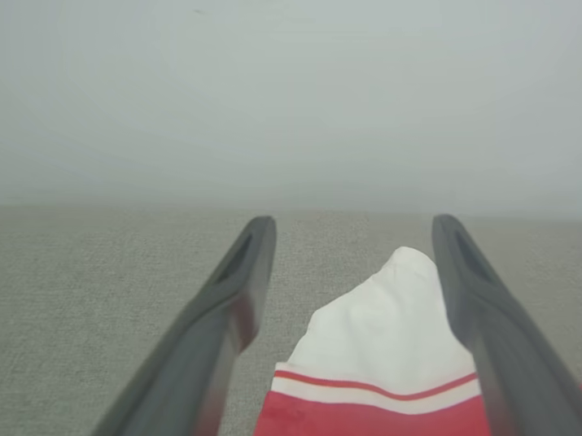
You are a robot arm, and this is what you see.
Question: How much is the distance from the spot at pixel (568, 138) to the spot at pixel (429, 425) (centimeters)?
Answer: ~53.8 cm.

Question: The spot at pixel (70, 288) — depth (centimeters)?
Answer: ~32.7 cm.

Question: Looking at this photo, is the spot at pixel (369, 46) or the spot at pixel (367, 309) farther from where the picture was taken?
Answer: The spot at pixel (369, 46).

